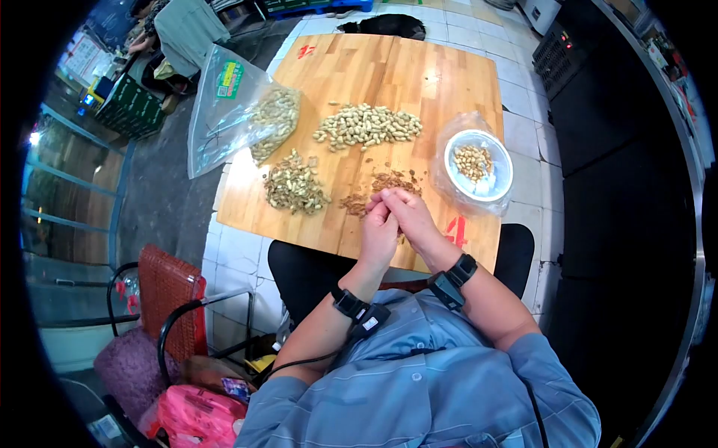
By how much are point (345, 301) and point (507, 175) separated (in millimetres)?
455

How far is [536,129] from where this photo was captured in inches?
47.68

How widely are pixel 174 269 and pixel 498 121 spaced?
1.294 m

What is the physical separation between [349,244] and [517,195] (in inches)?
42.96

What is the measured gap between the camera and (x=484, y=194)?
1.648 ft

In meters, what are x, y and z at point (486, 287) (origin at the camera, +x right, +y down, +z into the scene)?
(0.189, 0.108, 0.337)

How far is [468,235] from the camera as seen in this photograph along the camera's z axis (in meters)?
0.534

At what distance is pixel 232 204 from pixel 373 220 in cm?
45.7

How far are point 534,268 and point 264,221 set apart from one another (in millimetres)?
1317

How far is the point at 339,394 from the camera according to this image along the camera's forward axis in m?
0.223

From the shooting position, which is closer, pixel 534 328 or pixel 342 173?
pixel 534 328

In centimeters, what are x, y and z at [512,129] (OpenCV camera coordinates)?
(93.0, -61.9, 122.5)

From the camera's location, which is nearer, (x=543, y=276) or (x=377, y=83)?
(x=377, y=83)

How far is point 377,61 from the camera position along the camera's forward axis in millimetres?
629

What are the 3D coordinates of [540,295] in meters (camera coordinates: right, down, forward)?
(0.964, 0.419, 1.005)

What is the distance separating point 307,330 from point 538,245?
1.286m

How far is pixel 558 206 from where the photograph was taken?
1106mm

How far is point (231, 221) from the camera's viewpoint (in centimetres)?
57.5

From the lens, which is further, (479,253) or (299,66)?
(299,66)

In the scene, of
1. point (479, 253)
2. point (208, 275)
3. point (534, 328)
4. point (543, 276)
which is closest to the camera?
point (534, 328)

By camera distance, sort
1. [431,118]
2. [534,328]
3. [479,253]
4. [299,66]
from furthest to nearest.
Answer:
[299,66]
[431,118]
[479,253]
[534,328]

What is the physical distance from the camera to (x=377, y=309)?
360 mm

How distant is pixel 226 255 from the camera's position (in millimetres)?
1184
